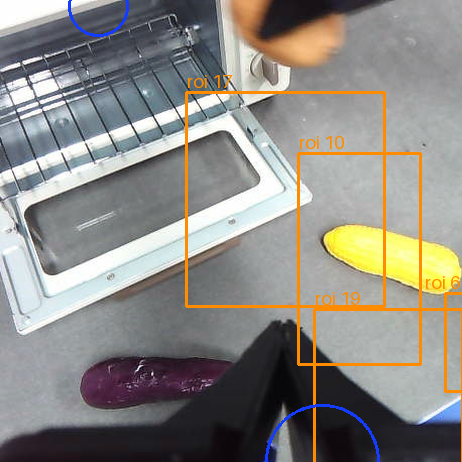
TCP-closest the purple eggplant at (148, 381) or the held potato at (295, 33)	the held potato
